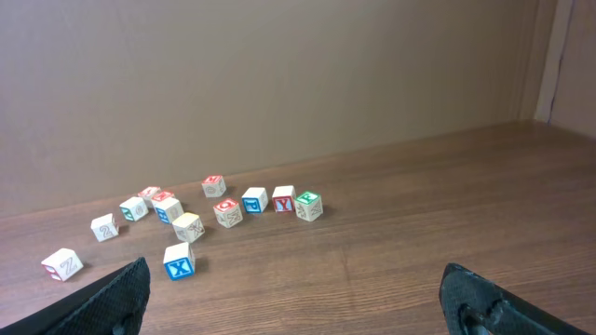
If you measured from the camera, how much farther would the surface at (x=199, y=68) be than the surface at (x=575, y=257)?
about 0.238 metres
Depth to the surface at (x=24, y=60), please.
about 0.516 metres
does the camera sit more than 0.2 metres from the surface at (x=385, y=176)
yes
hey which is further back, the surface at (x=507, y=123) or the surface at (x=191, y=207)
the surface at (x=507, y=123)
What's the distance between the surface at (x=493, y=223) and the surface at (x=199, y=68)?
about 0.516 metres
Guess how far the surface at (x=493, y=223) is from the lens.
about 0.369 metres
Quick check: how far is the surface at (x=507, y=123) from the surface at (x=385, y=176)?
about 0.332 metres
